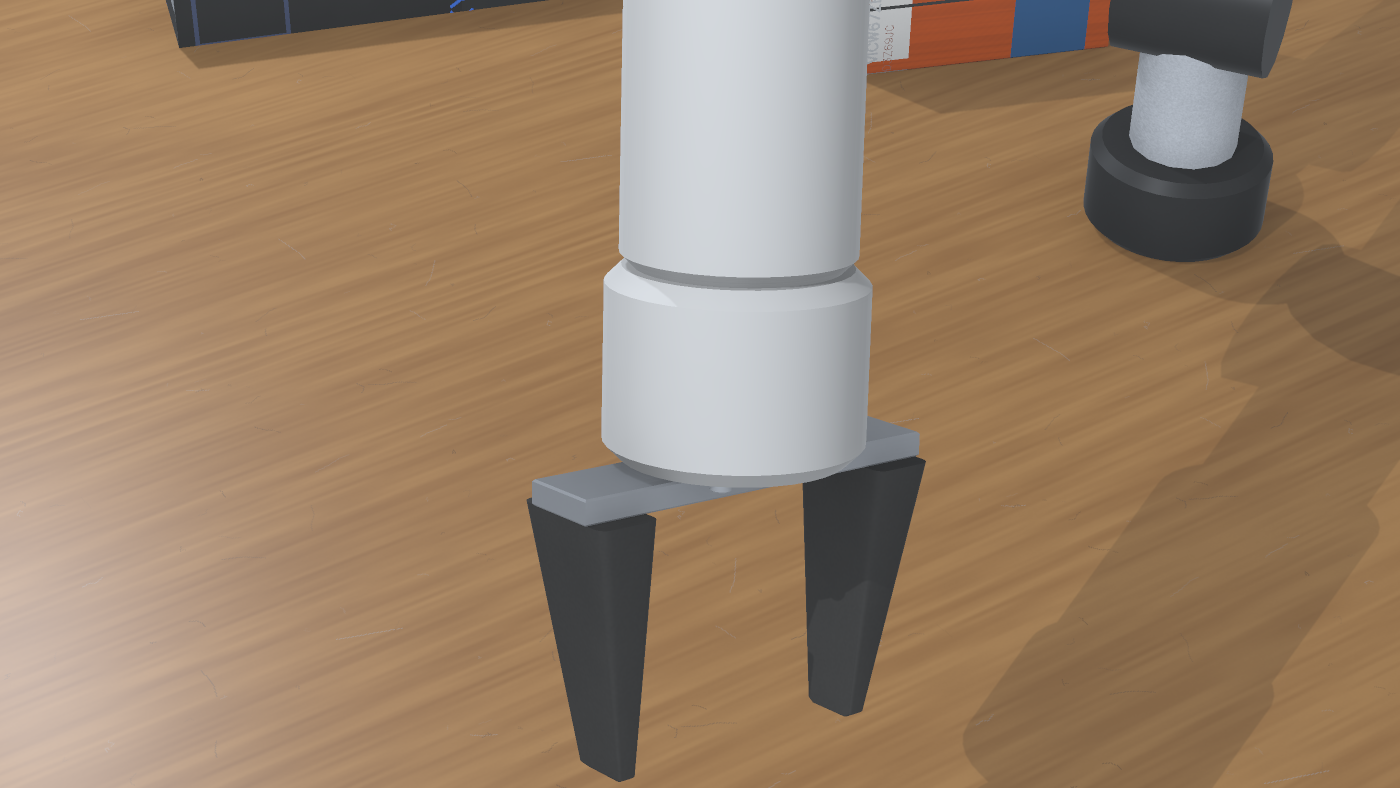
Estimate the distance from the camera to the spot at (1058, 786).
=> ~0.791m
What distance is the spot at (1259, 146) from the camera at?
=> ~1.013m
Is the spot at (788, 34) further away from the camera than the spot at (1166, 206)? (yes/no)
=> no
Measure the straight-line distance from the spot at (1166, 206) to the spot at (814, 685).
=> ~0.406m
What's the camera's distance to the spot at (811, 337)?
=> ~0.569m
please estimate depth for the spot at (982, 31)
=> ~1.121m
